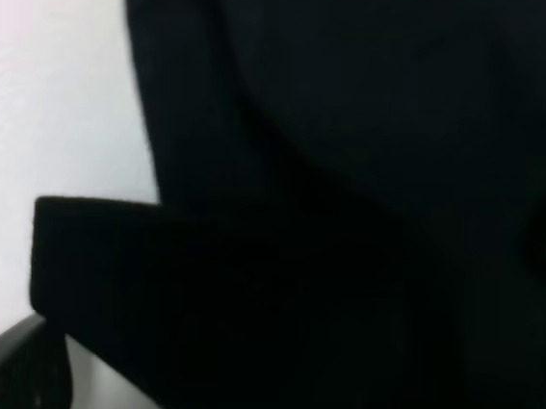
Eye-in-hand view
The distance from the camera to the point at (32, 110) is 4.9in.
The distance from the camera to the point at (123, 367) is 4.8in.
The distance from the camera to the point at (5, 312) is 4.9in.
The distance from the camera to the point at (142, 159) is 5.3in.
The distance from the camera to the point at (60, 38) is 4.9in.
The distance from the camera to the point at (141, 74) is 5.2in.
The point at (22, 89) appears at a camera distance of 4.8in.
